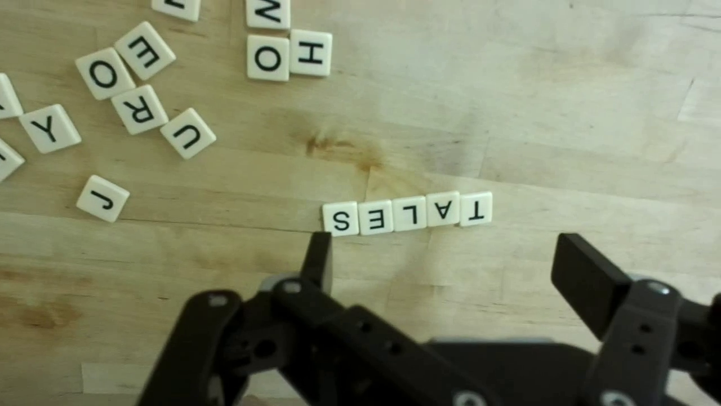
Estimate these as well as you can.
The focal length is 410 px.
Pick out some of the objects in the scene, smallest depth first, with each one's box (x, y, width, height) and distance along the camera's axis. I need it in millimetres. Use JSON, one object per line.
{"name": "white letter tile", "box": [115, 21, 61, 60], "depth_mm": 181}
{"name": "white letter tile", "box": [75, 48, 61, 52], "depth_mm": 183}
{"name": "white letter tile", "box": [0, 73, 23, 47], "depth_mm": 184}
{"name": "white letter tile", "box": [247, 35, 43, 46], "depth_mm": 188}
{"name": "white letter tile", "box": [19, 104, 63, 50], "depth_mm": 189}
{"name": "white letter tile", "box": [290, 29, 43, 48], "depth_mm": 189}
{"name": "white letter tile", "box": [112, 85, 56, 50], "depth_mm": 190}
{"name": "white letter tile", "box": [0, 140, 25, 42], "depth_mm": 192}
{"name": "white letter tile", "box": [161, 108, 55, 52], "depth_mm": 197}
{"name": "white letter tile", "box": [76, 175, 54, 47], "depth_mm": 204}
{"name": "white letter tile", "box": [322, 201, 37, 36], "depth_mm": 225}
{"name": "white letter tile", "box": [358, 200, 36, 36], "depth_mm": 226}
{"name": "white letter tile", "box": [392, 196, 35, 36], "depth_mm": 228}
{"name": "white letter tile", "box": [426, 191, 34, 36], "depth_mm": 229}
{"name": "white letter tile", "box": [460, 192, 32, 35], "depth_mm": 232}

